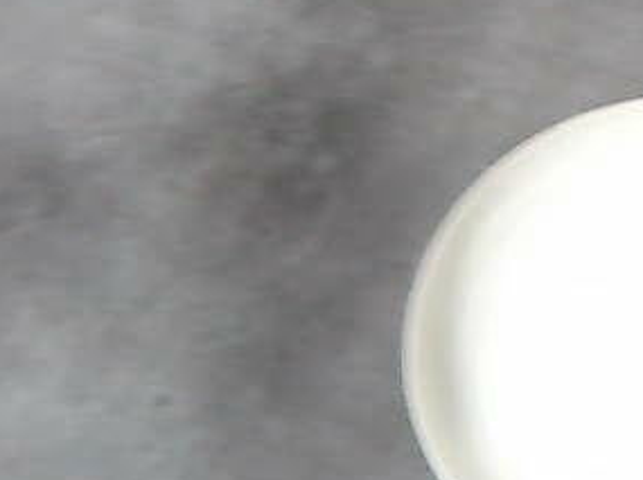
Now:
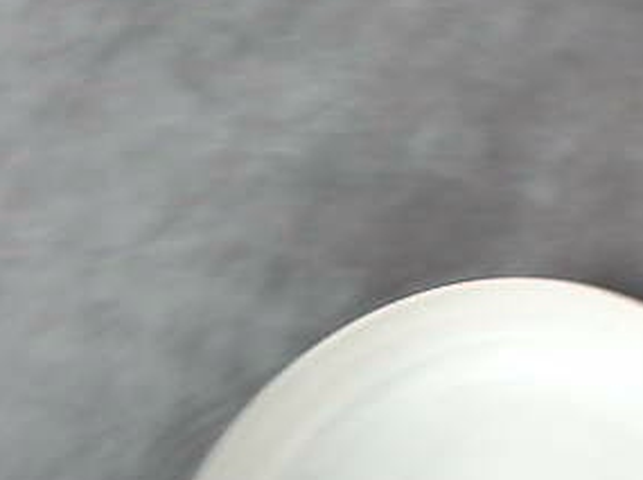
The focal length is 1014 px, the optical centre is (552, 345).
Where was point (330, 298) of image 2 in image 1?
[357, 30]
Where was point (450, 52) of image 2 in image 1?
out of view
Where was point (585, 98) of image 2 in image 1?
out of view
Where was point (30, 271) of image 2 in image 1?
out of view
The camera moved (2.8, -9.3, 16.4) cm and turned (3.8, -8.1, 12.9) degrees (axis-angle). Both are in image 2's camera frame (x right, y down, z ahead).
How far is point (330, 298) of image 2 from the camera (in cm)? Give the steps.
Same point in image 1: (357, 30)
Lens distortion: small
With the camera's turn undone = (357, 30) rotated by (-3.8, 8.1, -12.9) degrees = (448, 141)
Parallax in y = 141 - 298 = -157 px
Pixels from centre = 141 - 345 = -204 px
Depth = (focal length * move down - pixels from centre * move ahead) / parallax = (1014 * (-9.3) - (-204) * 16.4) / (-157) = (-9430.2 - (-3345.6)) / (-157) = -6084.6 / (-157) = 38.8 cm
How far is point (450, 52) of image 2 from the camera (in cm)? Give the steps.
Same point in image 1: out of view, so can't triangulate
Depth ~ 41.4 cm
